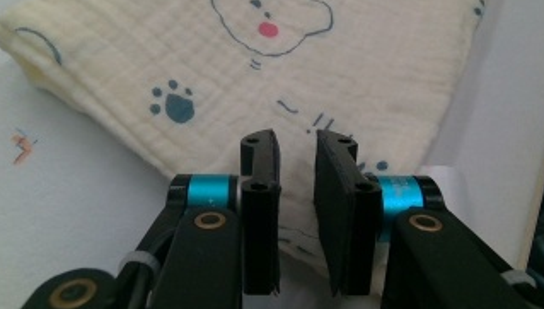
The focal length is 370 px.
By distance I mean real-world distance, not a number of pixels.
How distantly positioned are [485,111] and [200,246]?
0.126 metres

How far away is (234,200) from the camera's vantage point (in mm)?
82

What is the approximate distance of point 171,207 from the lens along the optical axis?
0.080 m

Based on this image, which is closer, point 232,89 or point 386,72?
point 232,89

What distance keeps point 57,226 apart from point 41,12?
6.8 cm

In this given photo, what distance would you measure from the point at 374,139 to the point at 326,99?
22mm

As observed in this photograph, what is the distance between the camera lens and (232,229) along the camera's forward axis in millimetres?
68

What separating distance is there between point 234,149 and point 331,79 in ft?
0.166

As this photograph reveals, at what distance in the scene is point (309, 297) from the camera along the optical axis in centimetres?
10.4

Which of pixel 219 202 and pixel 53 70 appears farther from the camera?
pixel 53 70

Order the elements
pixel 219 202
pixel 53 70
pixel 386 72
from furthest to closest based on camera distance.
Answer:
pixel 386 72
pixel 53 70
pixel 219 202

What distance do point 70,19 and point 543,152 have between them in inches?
6.79

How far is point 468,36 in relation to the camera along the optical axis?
16.3cm

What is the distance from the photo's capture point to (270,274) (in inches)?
3.11

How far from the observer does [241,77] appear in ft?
0.422

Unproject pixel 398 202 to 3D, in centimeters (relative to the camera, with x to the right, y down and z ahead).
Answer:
(2.7, 1.0, 8.0)

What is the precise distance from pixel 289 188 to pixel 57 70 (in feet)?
0.254

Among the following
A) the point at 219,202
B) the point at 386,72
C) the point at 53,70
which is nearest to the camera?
the point at 219,202

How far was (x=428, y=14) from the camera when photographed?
6.74 inches

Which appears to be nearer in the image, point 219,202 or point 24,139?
point 219,202

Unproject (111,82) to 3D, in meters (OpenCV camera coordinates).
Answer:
(-0.049, -0.022, 0.112)

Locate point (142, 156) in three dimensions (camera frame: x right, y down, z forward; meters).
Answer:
(-0.038, 0.001, 0.108)

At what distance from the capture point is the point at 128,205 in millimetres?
111
